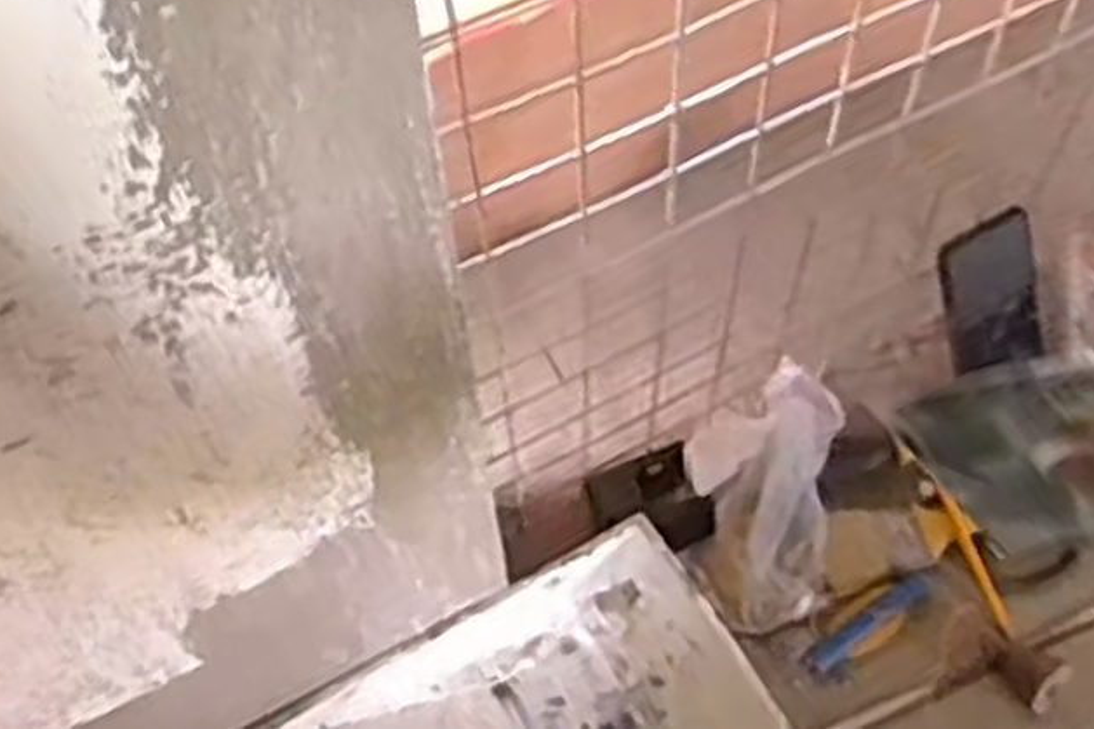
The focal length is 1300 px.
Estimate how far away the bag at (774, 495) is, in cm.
95.8
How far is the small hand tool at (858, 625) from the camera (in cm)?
93.5
